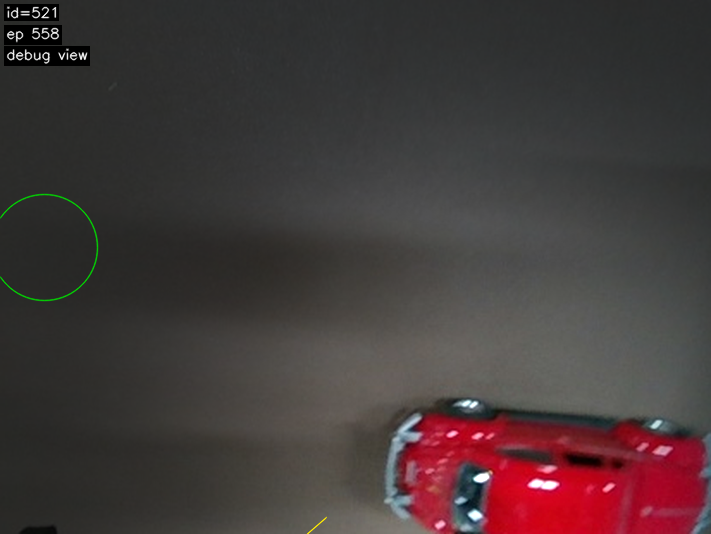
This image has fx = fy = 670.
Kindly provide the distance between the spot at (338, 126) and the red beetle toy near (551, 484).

Around 13.8 centimetres, point to point.

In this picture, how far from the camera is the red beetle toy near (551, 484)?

Somewhere near 21.5 centimetres.

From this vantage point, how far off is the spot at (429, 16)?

Around 22.8 centimetres.

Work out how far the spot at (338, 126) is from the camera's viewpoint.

Somewhere near 23.2 centimetres.

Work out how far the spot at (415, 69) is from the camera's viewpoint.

Roughly 23.0 centimetres from the viewpoint.

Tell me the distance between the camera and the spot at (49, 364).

Close to 23.7 centimetres.

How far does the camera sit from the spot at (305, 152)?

The camera is 23.2 centimetres from the spot at (305, 152).

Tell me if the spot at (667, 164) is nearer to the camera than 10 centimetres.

no

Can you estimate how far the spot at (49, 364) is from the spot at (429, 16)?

It comes to 18.2 centimetres.

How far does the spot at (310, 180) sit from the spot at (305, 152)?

Close to 1.0 centimetres.

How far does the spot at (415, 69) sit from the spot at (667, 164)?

That's roughly 9.3 centimetres.

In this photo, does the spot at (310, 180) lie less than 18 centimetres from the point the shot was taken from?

no

